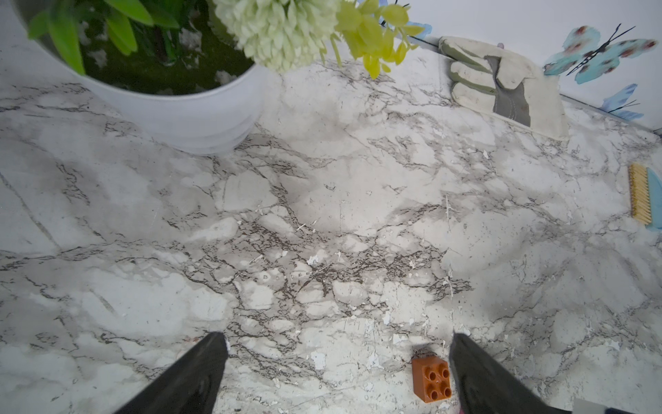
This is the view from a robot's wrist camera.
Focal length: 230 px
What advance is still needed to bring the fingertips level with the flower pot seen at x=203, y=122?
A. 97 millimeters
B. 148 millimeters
A
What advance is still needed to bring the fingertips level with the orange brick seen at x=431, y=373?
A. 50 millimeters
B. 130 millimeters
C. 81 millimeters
C
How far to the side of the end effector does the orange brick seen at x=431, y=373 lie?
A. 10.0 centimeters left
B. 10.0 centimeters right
B
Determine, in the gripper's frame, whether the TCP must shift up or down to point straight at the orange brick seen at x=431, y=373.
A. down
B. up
A
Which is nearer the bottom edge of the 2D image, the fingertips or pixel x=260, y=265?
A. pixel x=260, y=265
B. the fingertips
B
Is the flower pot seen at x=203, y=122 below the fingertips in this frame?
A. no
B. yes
A
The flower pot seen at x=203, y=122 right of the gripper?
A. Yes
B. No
B
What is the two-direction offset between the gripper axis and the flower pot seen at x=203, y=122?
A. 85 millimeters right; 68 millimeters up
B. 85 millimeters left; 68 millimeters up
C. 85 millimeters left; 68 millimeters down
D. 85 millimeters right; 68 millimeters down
B
